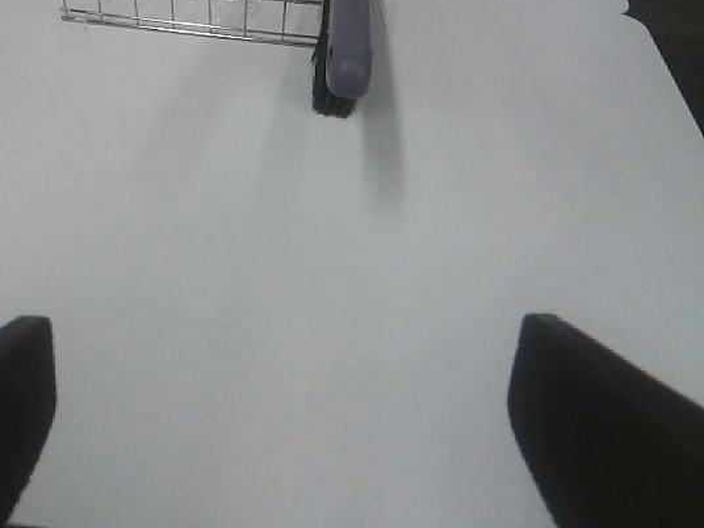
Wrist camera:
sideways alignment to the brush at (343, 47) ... right: 4.3 cm
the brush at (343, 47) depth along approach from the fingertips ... 30.4 cm
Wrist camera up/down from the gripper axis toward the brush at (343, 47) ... up
